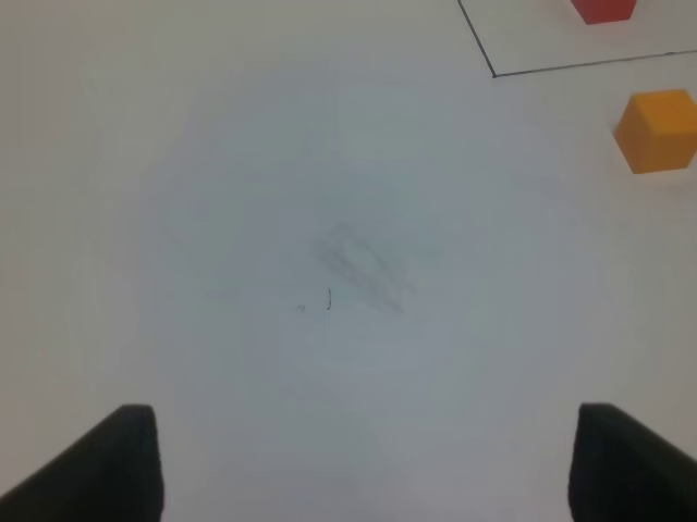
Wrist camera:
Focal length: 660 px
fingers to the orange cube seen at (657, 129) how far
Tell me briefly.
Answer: About 39.4 centimeters straight-line.
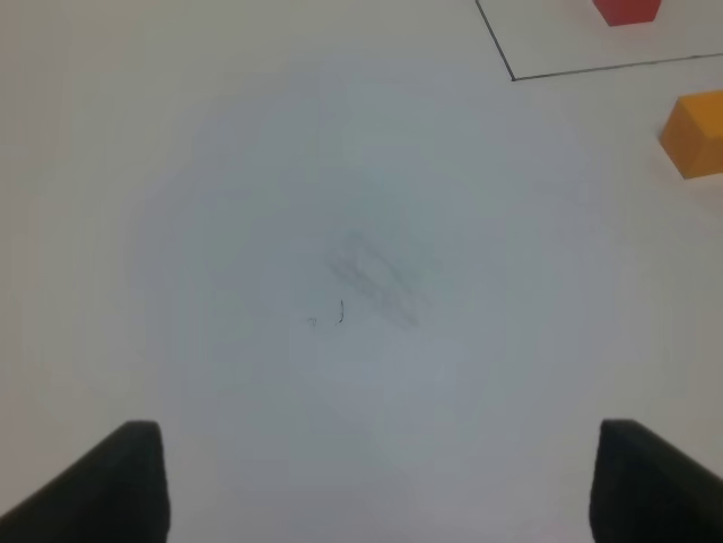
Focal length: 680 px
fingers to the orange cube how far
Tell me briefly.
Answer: About 40.4 centimeters straight-line.
